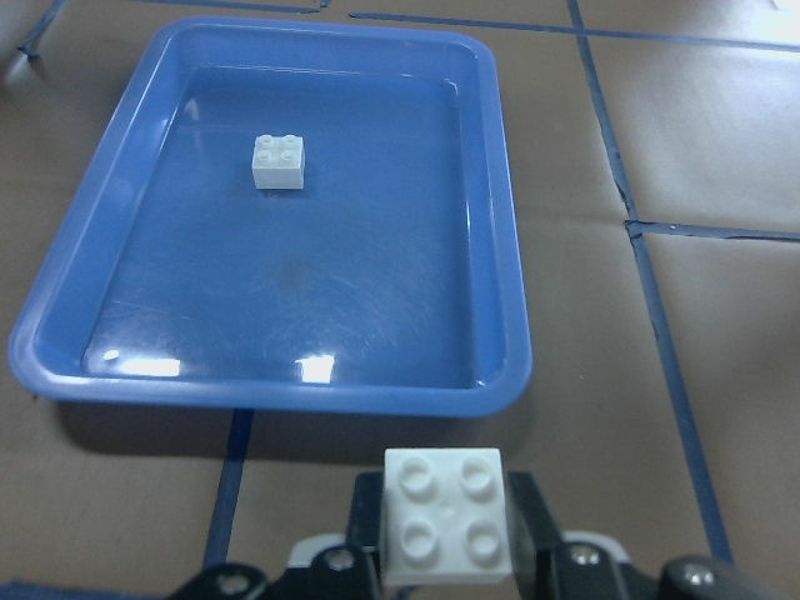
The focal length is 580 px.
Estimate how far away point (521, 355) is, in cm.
29.1
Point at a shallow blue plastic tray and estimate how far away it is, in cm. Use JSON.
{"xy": [356, 293], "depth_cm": 33.8}
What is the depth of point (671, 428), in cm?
30.3
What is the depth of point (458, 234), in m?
0.37
